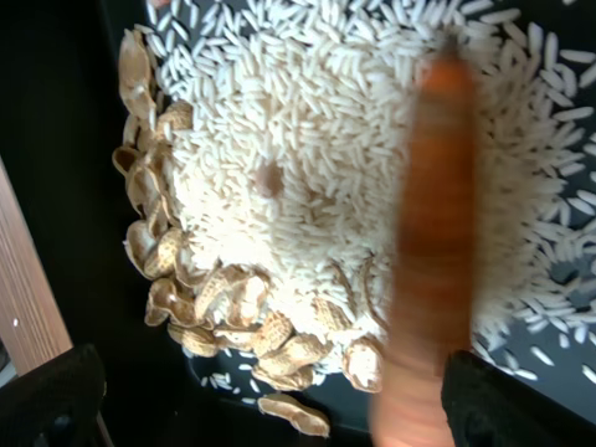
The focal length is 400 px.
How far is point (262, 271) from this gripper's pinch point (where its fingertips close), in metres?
0.038

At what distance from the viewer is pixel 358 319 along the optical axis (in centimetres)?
12.8

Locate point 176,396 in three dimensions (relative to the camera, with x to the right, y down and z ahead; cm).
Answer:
(-5.4, 7.7, 17.5)

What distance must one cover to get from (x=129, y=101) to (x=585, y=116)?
0.396ft

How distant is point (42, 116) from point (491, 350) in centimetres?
15.0

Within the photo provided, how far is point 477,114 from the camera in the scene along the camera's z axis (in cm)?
9.8

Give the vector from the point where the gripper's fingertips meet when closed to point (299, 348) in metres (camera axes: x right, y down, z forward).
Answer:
(0.007, 0.009, 0.043)

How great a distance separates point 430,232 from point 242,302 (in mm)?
65

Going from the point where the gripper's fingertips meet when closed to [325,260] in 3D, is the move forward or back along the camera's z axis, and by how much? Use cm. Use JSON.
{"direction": "forward", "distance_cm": 2.5}

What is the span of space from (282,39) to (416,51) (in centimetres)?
3.3

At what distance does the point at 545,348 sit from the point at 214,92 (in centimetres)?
11.9

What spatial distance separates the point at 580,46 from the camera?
88 mm

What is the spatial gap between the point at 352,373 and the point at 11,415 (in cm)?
10.4

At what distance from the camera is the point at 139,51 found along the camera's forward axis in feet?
0.382

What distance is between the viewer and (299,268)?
12.3cm

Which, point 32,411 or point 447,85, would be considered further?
point 447,85

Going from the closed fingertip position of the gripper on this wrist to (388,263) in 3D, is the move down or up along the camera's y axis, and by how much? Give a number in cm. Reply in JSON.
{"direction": "up", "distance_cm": 2.2}

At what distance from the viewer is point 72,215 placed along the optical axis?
0.405ft

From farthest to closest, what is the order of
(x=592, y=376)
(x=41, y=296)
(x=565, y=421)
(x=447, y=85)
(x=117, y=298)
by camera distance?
(x=41, y=296)
(x=117, y=298)
(x=592, y=376)
(x=447, y=85)
(x=565, y=421)

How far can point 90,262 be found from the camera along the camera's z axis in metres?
0.131

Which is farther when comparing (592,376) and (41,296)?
(41,296)

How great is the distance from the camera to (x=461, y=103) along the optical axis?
0.305 ft

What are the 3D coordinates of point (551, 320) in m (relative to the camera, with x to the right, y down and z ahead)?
(0.069, 0.027, 0.114)

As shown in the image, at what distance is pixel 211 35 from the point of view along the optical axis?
0.356 feet

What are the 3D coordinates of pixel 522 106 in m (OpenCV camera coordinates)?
(0.051, -0.027, 0.095)

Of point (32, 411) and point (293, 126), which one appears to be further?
point (293, 126)

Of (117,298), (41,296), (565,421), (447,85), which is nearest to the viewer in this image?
(565,421)
